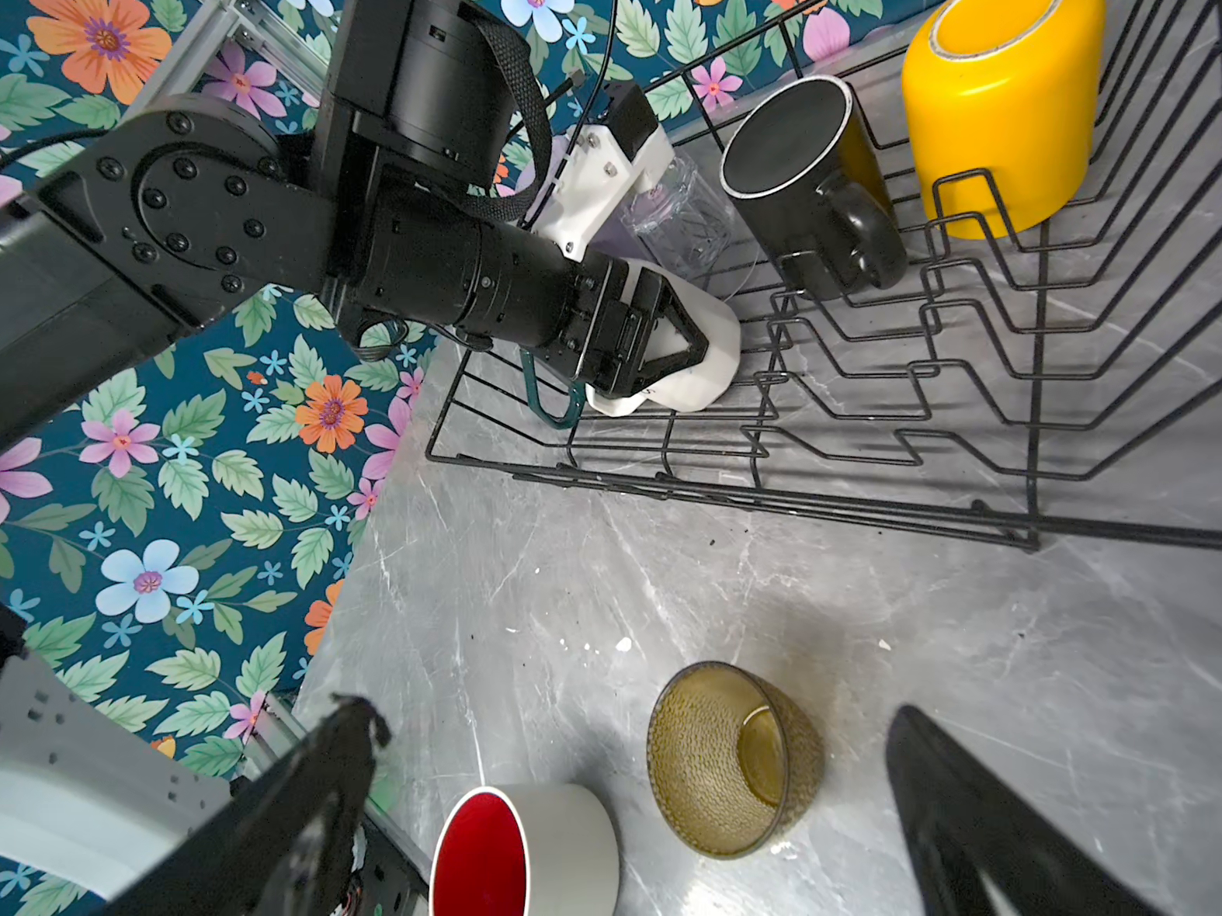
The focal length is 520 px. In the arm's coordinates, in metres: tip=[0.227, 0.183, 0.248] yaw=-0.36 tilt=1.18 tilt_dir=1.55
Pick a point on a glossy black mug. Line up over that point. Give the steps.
Glossy black mug: pixel (801, 177)
Going straight down, the gripper lands at: (929, 775)
Offset right in the picture ≈ 0.045 m, ignoring height (the point only appears left of the landing spot because of the viewpoint)
Offset up in the picture ≈ 0.251 m
Picture right, in the arm's axes = (cos(yaw), sin(yaw)) = (cos(-0.36), sin(-0.36)) = (0.936, -0.352)
Picture up, in the arm's axes = (-sin(yaw), cos(yaw)) = (0.352, 0.936)
Move = offset right × picture right + offset up × picture up = 0.045 × (0.936, -0.352) + 0.251 × (0.352, 0.936) = (0.130, 0.219) m
Target = tip + move = (0.227, 0.183) + (0.130, 0.219) = (0.357, 0.402) m
Distance to move = √(0.130² + 0.219²) = 0.255 m
Already lined up (within 0.02 m)? 0.255 ≥ 0.02, so no
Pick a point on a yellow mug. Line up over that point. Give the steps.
Yellow mug: pixel (995, 105)
Going straight down, the gripper lands at: (929, 775)
Offset right in the picture ≈ 0.128 m
Offset up in the picture ≈ 0.237 m
Picture right, in the arm's axes = (cos(yaw), sin(yaw)) = (cos(-0.36), sin(-0.36)) = (0.936, -0.352)
Picture up, in the arm's axes = (-sin(yaw), cos(yaw)) = (0.352, 0.936)
Move = offset right × picture right + offset up × picture up = 0.128 × (0.936, -0.352) + 0.237 × (0.352, 0.936) = (0.203, 0.177) m
Target = tip + move = (0.227, 0.183) + (0.203, 0.177) = (0.430, 0.360) m
Distance to move = √(0.203² + 0.177²) = 0.269 m
Already lined up (within 0.02 m)? 0.269 ≥ 0.02, so no
